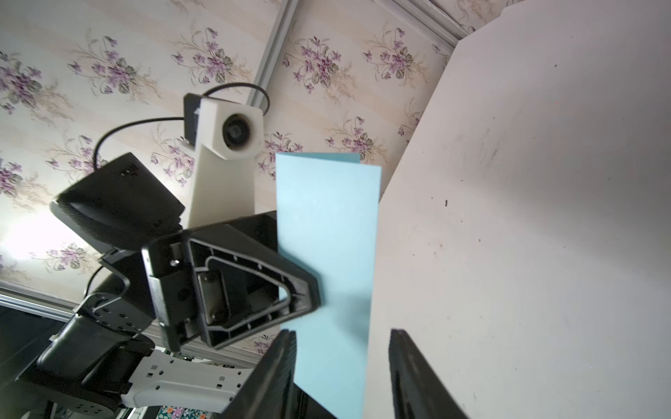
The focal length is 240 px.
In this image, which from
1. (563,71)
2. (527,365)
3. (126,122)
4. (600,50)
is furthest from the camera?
(126,122)

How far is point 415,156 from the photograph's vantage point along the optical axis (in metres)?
0.550

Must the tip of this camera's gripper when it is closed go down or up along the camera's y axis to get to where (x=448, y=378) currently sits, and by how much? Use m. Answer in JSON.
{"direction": "down", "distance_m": 0.128}

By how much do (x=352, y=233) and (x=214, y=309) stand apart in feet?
0.328

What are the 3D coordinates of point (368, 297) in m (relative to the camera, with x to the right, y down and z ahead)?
(0.014, 0.038, 0.108)

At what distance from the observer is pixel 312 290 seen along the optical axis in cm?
11.9

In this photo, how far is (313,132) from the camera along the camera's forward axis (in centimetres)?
62.8

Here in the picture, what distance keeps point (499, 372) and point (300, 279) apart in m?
0.227

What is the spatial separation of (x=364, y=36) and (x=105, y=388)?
0.786 metres

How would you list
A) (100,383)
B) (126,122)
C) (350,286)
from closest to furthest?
(350,286)
(100,383)
(126,122)

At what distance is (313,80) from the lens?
1.951 ft

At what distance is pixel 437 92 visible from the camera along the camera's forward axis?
576mm

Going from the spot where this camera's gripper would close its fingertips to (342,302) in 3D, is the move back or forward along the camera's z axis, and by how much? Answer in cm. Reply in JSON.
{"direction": "forward", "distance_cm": 2.2}

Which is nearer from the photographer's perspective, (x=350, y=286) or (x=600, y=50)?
(x=350, y=286)

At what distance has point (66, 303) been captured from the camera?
2.064ft

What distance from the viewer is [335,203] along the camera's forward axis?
0.344 ft

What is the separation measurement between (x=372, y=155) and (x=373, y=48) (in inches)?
9.75

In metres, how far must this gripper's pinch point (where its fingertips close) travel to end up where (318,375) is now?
0.060

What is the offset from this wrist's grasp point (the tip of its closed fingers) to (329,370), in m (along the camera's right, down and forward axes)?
(-0.006, 0.035, 0.037)

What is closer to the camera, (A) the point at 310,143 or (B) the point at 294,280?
(B) the point at 294,280

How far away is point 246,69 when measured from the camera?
56.6 centimetres

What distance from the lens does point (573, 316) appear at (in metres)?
0.188

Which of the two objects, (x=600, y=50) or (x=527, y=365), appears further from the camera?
(x=600, y=50)

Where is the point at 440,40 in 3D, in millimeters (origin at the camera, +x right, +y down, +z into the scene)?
(261, -397, 596)

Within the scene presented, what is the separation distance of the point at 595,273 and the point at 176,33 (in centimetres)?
78.3

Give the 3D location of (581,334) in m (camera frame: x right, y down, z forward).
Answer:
(0.186, 0.090, 0.179)

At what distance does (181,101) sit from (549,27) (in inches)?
27.92
